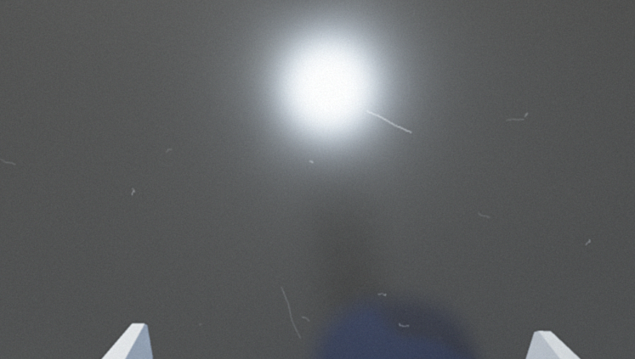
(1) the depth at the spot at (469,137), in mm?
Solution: roughly 164mm
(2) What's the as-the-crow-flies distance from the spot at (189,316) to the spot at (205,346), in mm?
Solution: roughly 21mm
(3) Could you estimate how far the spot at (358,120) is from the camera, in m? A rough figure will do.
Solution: roughly 0.16m
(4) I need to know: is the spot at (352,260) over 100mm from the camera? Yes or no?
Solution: yes
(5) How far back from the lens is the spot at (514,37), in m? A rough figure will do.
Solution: roughly 0.15m
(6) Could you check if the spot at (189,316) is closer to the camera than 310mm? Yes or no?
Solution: yes
